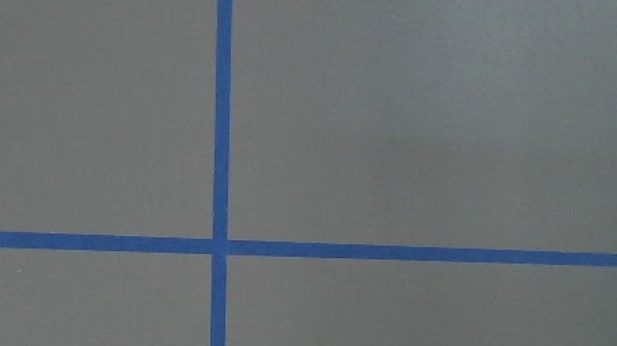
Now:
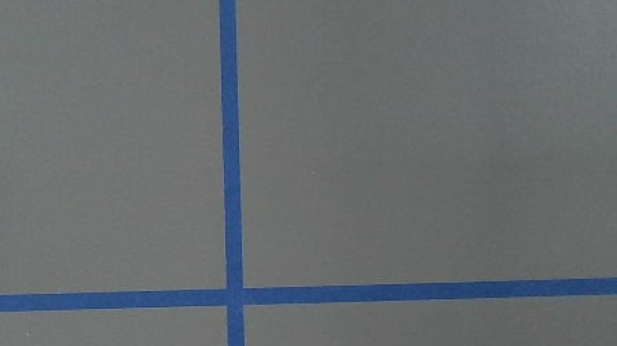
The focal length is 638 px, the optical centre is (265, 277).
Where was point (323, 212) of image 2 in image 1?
[299, 177]
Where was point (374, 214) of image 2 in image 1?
[341, 183]
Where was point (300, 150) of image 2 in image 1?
[282, 121]
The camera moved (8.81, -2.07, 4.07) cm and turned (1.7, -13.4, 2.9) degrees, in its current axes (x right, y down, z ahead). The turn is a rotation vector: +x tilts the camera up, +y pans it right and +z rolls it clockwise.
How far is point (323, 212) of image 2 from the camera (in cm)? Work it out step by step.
In image 1: (299, 177)
Lens distortion: small
With the camera's turn undone = (299, 177) rotated by (-1.7, 13.4, -2.9) degrees = (448, 187)
Parallax in x = 448 − 323 = 125 px
Pixels from centre = 448 − 265 = 183 px
Depth = (focal length × move right − pixels from centre × move ahead) ÷ parallax = (638 × 8.81 − 183 × 4.07) ÷ 125 = (5620.78 − 744.81) ÷ 125 = 4875.97 ÷ 125 = 39.0 cm
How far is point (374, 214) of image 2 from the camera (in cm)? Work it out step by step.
In image 1: (341, 183)
Lens distortion: small
With the camera's turn undone = (341, 183) rotated by (-1.7, 13.4, -2.9) degrees = (494, 190)
Parallax in x = 494 − 374 = 120 px
Pixels from centre = 494 − 265 = 229 px
Depth = (focal length × move right − pixels from centre × move ahead) ÷ parallax = (638 × 8.81 − 229 × 4.07) ÷ 120 = (5620.78 − 932.03) ÷ 120 = 4688.75 ÷ 120 = 39.1 cm
